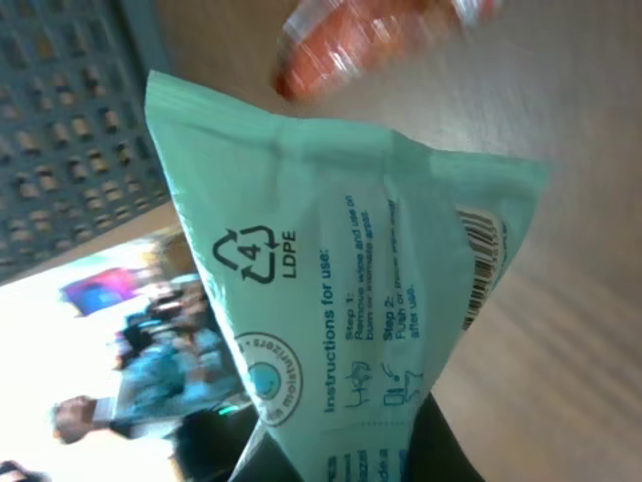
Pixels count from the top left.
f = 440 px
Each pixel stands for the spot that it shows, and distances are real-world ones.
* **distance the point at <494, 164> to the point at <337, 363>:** 4.6 centimeters
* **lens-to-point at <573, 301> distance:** 12.9 centimeters
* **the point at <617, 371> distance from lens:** 12.4 centimeters
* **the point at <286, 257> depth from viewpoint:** 7.0 centimeters
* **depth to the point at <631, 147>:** 9.6 centimeters
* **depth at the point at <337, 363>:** 6.9 centimeters
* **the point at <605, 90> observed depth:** 9.6 centimeters
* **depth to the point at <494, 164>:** 7.9 centimeters
